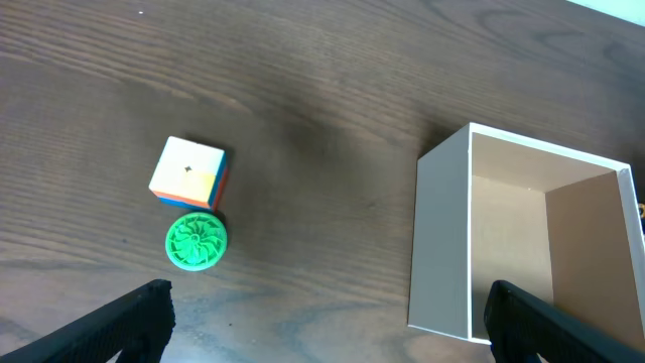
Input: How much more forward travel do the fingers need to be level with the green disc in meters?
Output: Along the tool axis, the green disc sits beyond the tool tip by 0.167 meters.
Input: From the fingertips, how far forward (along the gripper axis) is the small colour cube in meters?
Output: Depth-wise, along the approach, the small colour cube lies in front of the fingers by 0.177 meters.
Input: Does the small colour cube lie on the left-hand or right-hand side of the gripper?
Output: From the hand's current position, the small colour cube is to the left.
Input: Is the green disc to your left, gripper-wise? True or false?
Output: true
